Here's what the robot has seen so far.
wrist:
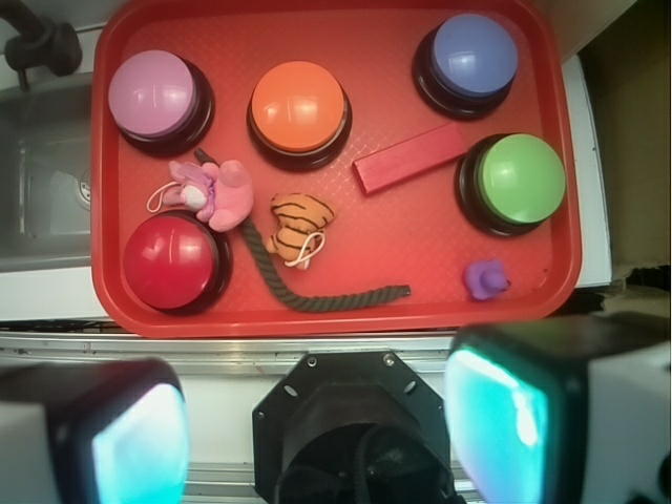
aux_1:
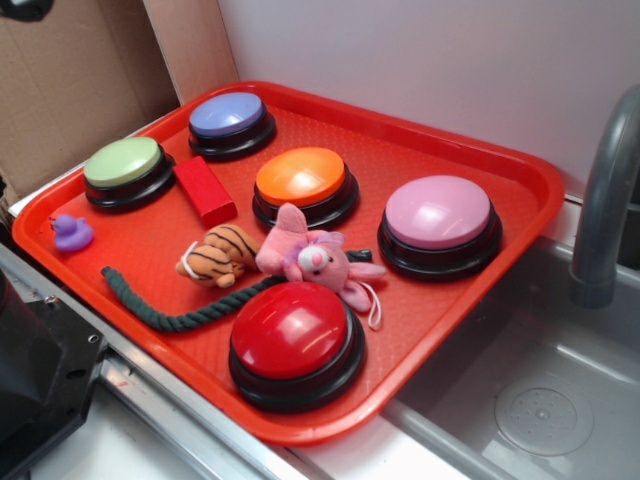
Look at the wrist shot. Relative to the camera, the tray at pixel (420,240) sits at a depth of 294 millimeters.
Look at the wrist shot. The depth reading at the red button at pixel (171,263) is 253 millimeters.
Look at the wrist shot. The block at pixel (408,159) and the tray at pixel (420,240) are 69 millimeters apart.
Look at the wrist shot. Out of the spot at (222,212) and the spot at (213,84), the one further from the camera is the spot at (213,84).
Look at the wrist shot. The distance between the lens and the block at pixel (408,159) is 285 millimeters.
